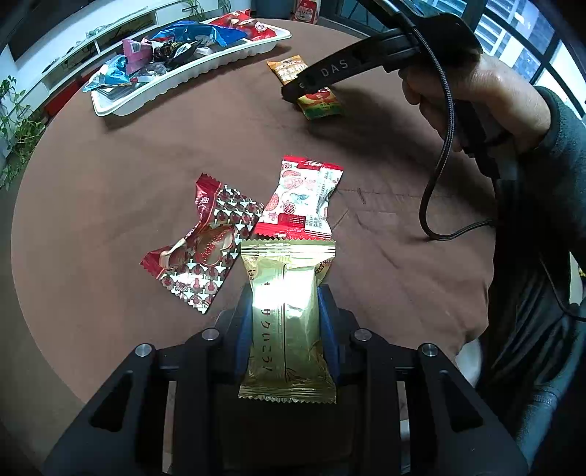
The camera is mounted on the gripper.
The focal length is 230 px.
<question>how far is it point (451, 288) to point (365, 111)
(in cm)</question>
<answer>My estimate is 17.4 centimetres.</answer>
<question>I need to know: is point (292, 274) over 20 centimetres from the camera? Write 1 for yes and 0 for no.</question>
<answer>0</answer>
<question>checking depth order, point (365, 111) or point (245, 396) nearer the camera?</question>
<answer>Closer: point (245, 396)</answer>
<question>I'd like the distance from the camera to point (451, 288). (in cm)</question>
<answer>12.7 centimetres or so.</answer>
